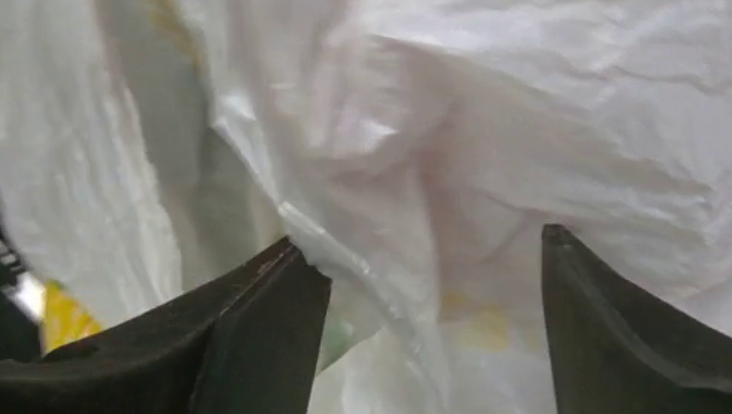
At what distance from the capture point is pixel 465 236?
0.503ft

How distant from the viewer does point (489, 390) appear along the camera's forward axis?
17.9cm

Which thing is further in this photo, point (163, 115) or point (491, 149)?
point (163, 115)

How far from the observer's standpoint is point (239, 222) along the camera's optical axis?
0.242 metres

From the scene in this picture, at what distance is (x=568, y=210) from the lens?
5.45 inches

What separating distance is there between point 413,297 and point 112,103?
0.084 metres

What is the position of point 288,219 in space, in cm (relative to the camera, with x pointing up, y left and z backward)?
(-0.2, 1.5, -13.5)

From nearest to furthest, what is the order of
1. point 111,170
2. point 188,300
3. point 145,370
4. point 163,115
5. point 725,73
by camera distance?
point 145,370 → point 188,300 → point 725,73 → point 111,170 → point 163,115

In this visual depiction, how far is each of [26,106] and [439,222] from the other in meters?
0.100

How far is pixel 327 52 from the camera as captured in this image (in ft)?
0.418

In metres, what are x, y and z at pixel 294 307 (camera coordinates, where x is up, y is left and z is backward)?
(-0.018, 0.012, -0.121)

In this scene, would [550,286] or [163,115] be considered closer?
[550,286]

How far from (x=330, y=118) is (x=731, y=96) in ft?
0.281

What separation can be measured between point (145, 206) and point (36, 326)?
116 mm

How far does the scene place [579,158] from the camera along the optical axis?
5.06 inches

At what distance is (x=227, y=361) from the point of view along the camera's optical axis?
0.089m

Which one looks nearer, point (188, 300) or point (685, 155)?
point (188, 300)

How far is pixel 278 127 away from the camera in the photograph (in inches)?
5.13

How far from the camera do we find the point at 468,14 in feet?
0.390

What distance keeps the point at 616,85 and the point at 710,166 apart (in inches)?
1.19

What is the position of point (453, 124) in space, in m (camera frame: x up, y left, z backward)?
(0.017, -0.018, -0.132)

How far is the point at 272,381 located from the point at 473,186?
0.197ft

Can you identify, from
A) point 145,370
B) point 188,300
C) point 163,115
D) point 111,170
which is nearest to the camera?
point 145,370
